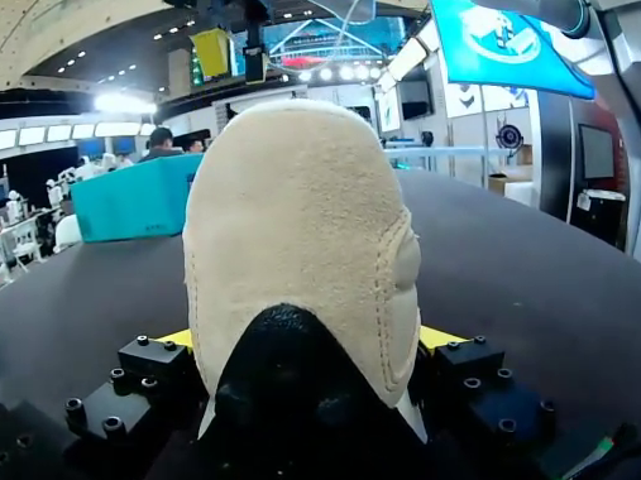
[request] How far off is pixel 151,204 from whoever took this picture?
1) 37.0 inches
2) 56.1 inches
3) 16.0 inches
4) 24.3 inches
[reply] 3) 16.0 inches
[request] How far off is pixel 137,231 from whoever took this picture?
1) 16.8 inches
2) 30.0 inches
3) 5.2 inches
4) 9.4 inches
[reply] 1) 16.8 inches
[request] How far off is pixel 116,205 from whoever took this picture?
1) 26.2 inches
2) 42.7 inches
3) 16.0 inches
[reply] 3) 16.0 inches
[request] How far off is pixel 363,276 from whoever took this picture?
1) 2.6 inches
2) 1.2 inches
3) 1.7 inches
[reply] 1) 2.6 inches
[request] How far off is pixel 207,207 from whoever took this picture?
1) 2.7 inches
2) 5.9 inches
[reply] 1) 2.7 inches
